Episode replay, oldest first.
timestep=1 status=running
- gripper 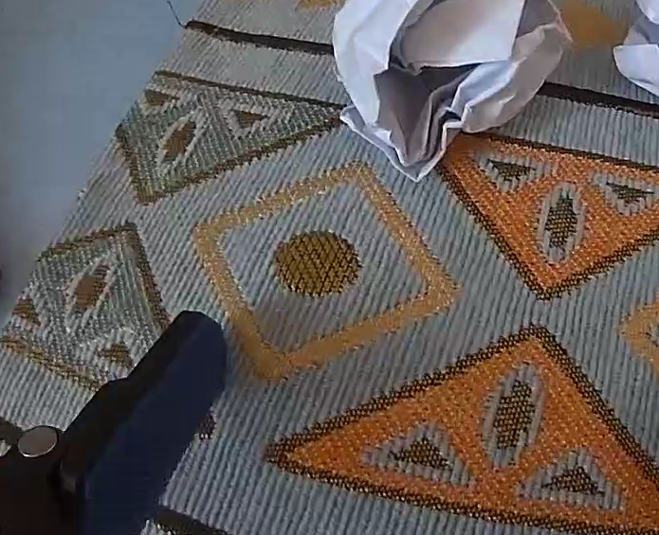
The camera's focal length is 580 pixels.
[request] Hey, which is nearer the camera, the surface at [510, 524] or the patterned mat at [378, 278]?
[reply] surface at [510, 524]
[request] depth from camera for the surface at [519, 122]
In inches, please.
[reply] 5.1
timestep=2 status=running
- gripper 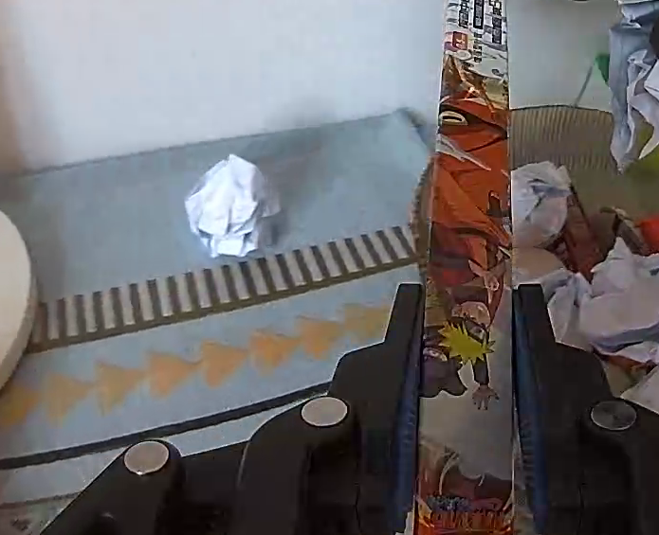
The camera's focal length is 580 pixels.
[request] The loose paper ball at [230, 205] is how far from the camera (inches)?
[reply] 10.9
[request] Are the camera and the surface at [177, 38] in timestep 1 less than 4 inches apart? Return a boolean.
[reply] False
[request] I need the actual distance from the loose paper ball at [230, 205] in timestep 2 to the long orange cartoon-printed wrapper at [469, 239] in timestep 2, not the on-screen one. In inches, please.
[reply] 7.2
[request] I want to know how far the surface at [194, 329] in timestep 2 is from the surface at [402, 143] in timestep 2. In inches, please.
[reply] 7.5
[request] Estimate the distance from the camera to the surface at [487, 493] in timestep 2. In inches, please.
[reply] 3.5
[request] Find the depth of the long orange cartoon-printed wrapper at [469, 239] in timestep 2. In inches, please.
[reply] 4.5
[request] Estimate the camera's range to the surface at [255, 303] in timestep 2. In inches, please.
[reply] 11.6
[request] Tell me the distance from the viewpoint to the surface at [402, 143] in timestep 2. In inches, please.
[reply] 15.0
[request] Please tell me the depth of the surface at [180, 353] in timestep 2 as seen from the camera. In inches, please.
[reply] 10.7
